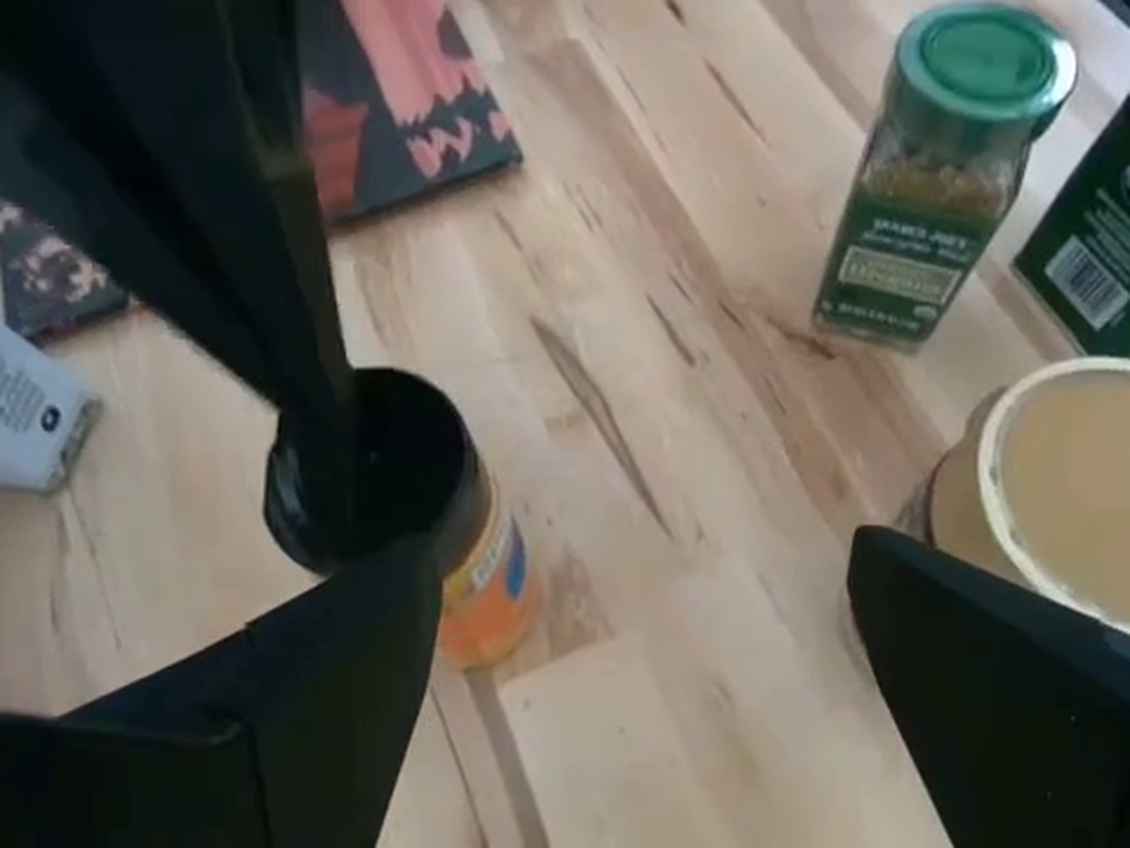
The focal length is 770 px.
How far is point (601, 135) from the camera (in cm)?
33.3
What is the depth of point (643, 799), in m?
0.22
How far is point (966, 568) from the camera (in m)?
0.09
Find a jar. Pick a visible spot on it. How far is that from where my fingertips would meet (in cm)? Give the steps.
Where the fingertips would meet: at (658, 565), depth ≈ 11.0 cm
Jar: at (982, 74), depth ≈ 19.1 cm
Ahead = object depth - fingertip depth = 19.1 - 11.0 = 8.1 cm
Right of the fingertips ≈ 9.0 cm
Down from the fingertips ≈ -11.0 cm
Total distance = √(ahead² + right² + down²) = √(8.1² + 9.0² + (-11.0)²) = 16.4 cm
